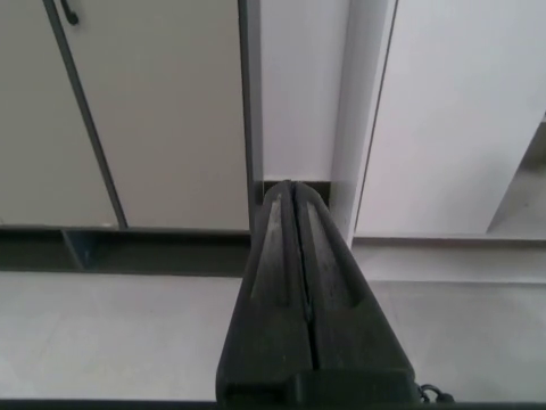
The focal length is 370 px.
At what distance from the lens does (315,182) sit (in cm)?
94.0

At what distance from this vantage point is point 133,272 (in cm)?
77.1

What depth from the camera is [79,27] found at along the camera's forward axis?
0.479m

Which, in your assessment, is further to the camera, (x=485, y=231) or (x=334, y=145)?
(x=334, y=145)

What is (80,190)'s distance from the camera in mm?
639

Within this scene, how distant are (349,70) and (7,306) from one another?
802 mm

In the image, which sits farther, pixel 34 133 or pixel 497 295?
pixel 497 295

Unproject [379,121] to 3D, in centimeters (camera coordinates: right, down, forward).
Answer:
(15.3, -12.1, 55.2)

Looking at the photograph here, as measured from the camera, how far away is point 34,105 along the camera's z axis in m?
0.546

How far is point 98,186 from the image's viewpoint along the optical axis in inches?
24.93

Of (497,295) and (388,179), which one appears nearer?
(388,179)

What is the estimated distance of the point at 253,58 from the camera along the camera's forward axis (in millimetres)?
534

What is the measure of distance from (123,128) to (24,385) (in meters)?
0.467

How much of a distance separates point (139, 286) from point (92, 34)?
1.580 ft

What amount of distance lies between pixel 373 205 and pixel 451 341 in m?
0.293

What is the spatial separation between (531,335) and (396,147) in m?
0.456

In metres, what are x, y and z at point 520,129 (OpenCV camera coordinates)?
(0.362, -0.111, 0.560)

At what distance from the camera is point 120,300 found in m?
0.738

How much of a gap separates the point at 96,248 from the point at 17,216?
0.166m

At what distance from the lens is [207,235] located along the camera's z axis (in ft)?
2.608

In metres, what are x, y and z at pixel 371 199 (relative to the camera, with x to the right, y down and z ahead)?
(0.165, -0.008, 0.640)
